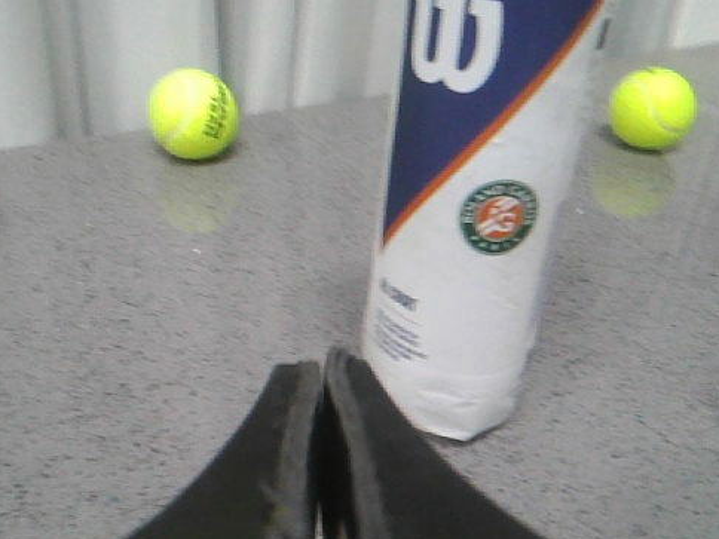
[request] Does point (480,343) appear closer to the camera than point (499,141) in this picture? (Y/N)
[reply] N
[request] Does point (476,319) appear closer to the camera than point (608,281) in this picture? (Y/N)
[reply] Y
[request] Does point (373,472) appear closer to the camera than point (297,248) in this picture? (Y/N)
[reply] Y
[request] How far is point (593,373) from me, looking through this camera? Tell me briefly.
[reply] Around 37.4 centimetres.
[request] what's the real distance point (608,281) to point (593,373)
Tell me briefly.
[reply] ~9.4 centimetres
[request] What is the direct line distance between point (499,141) and point (373,472)? Tell me briefly.
[reply] Best guess: 17.8 centimetres.
